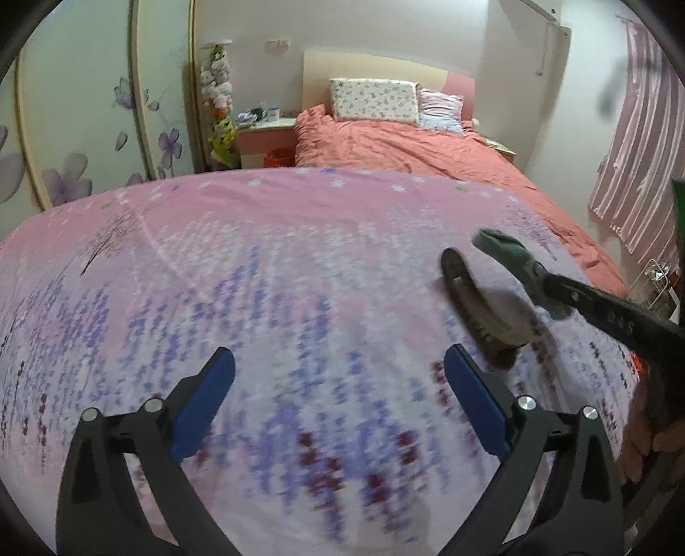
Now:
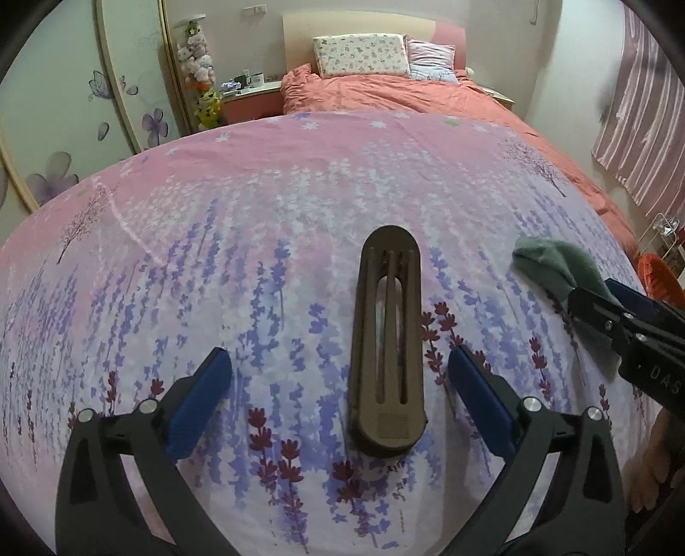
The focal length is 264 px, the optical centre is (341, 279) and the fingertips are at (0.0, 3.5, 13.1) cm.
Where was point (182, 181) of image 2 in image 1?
[220, 221]
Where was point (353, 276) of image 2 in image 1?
[384, 330]
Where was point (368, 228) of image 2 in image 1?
[394, 290]
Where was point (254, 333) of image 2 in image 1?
[303, 371]
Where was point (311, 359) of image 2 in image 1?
[351, 394]
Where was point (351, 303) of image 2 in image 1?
[382, 351]
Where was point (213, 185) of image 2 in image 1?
[253, 231]
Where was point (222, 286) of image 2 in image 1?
[272, 329]
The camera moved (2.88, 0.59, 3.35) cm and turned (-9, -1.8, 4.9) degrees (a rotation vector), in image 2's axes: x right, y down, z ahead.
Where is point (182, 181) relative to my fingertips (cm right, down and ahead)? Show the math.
Same point in image 1: (220, 221)
Lens distortion: too large to triangulate
Depth ≈ 21.0 cm
Right of the camera ≈ -15.5 cm
Down from the camera ≈ -9.5 cm
Offset = (right, down, depth) − fingertips = (-15.5, -9.5, 21.0) − (0.0, 3.5, 13.1) = (-15.5, -13.0, 7.9) cm
Is that point where the fingertips would close? no
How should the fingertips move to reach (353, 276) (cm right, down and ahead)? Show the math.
Same point in image 1: (384, 330)
Lens distortion: small
With the camera's turn undone = (384, 330) rotated by (9, 1.8, -4.9) degrees = (394, 284)
Shift in x = 394 − 353 = 41 px
Pixels from centre = 394 − 341 = 53 px
Depth = (focal length × move right − pixels from centre × move ahead) ÷ shift = (264 × 2.88 − 53 × 3.35) ÷ 41 = (760.32 − 177.55) ÷ 41 = 582.77 ÷ 41 = 14.2 cm
Right of the camera = (x − centre x) × depth ÷ focal length = (353 − 341) × 14.2 ÷ 264 = 0.6 cm
Down from the camera = (y − centre y) × depth ÷ focal length = (276 − 279) × 14.2 ÷ 264 = -0.2 cm
Offset = (right, down, depth) − fingertips = (0.6, -0.2, 14.2) − (0.0, 3.5, 13.1) = (0.6, -3.7, 1.1) cm
Is that point where the fingertips would close? no
